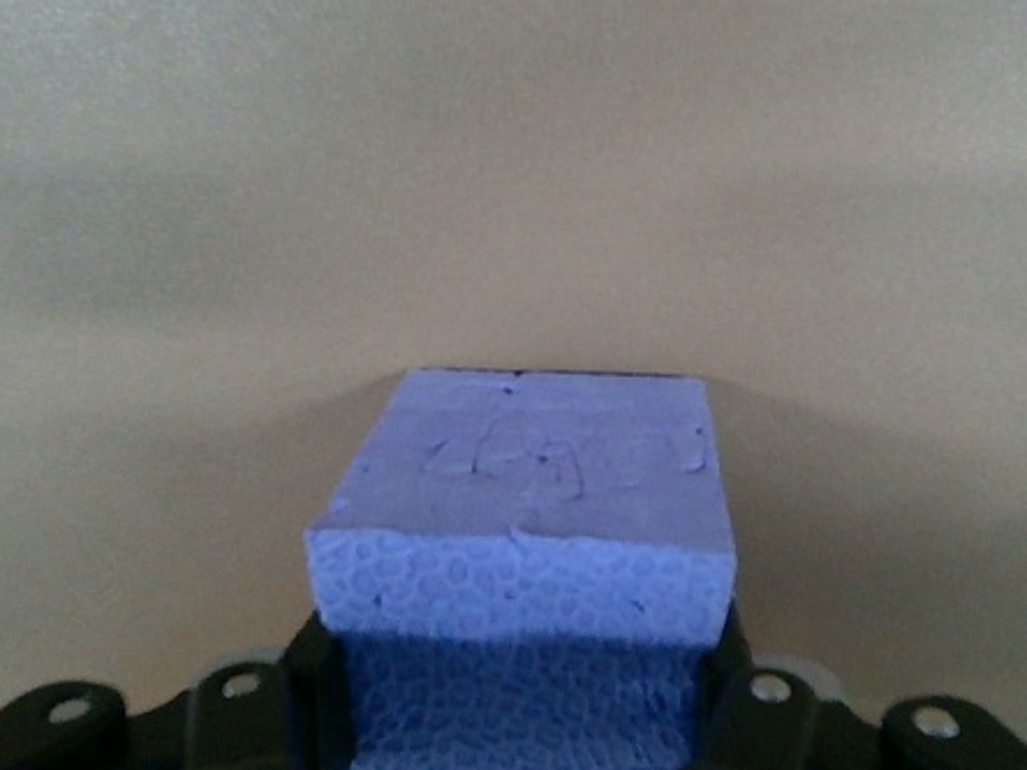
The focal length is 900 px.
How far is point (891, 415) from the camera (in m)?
0.178
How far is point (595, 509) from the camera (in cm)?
12.5
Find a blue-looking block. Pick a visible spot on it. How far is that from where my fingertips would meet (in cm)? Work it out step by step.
Where the fingertips would meet: at (533, 635), depth ≈ 16.4 cm
Blue-looking block: at (523, 563), depth ≈ 11.9 cm
Ahead = object depth - fingertip depth = 11.9 - 16.4 = -4.5 cm
Right of the fingertips ≈ 0.2 cm
Down from the fingertips ≈ -2.7 cm
Straight-line distance = √(ahead² + right² + down²) = √((-4.5)² + 0.2² + (-2.7)²) = 5.3 cm
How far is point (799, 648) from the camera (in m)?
0.192
